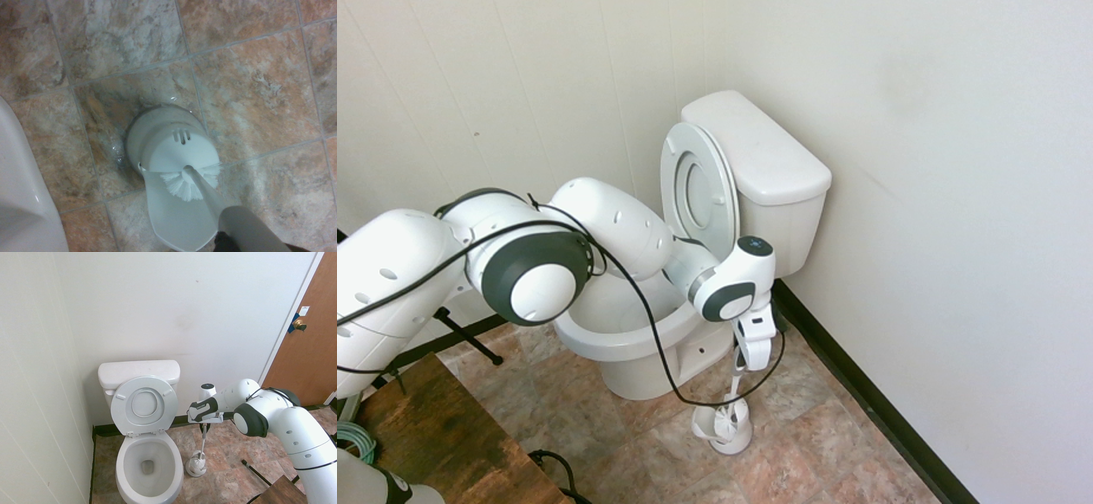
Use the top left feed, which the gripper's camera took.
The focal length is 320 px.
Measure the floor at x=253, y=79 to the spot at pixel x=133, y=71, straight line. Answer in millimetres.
204 millimetres

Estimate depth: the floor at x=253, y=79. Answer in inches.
21.6 inches

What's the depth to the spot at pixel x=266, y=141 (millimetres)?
563 millimetres

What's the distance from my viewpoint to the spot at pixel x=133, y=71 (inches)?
20.8 inches

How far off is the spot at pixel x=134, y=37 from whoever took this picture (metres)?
0.522 metres

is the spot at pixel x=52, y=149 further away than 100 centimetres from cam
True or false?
False

